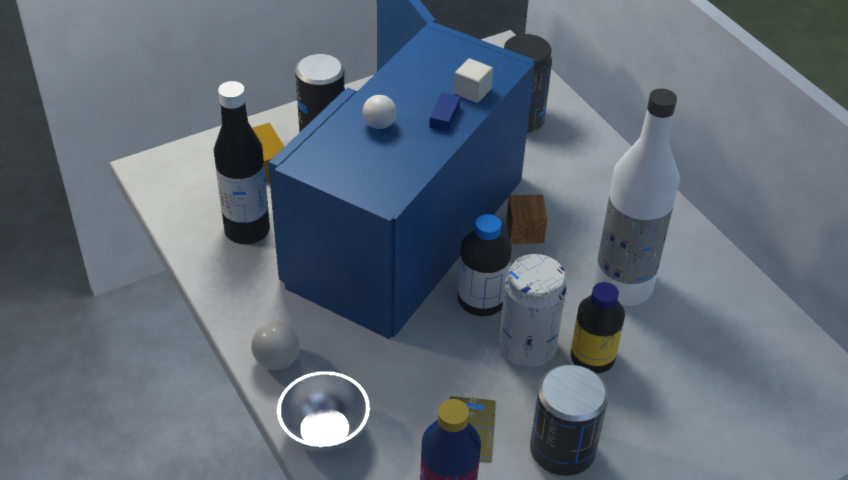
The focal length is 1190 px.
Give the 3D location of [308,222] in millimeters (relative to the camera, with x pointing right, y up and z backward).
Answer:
(-134, 20, -1379)

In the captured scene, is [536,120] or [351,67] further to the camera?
[351,67]

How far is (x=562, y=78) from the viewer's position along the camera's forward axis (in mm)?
1879

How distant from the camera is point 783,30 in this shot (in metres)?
2.961

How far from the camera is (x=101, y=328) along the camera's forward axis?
2.235 meters

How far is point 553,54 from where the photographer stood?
1878 millimetres

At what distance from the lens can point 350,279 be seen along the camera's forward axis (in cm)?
140.5

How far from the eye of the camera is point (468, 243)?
1414mm

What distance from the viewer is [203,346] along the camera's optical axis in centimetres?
221.1

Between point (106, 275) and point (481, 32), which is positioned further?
point (481, 32)

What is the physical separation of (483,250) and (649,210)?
197mm

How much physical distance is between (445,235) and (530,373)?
19.8 centimetres

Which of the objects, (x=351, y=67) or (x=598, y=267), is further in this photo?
(x=351, y=67)

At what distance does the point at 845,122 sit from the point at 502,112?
1.313ft

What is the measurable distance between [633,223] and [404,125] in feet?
0.958

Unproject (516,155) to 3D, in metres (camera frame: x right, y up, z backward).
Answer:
(0.123, 0.112, -1.582)

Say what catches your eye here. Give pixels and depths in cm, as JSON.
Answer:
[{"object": "bowl", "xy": [323, 411], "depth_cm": 135.8}, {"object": "ball", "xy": [379, 111], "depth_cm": 137.5}]

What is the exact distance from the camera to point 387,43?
171.9 cm
